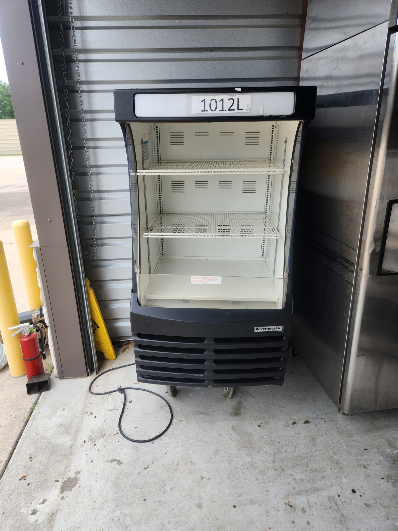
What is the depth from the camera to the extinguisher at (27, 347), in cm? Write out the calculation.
Edge pixels: (23, 323), (42, 374)
Actual size across the view ≈ 32.8 cm
Apparent size = sqrt((42 - 23)^2 + (374 - 323)^2) = 54 px
Focal length ≈ 350 px
Distance from the camera = focal length * actual size / apparent size = 350 * 32.8 / 54 = 212.6 cm
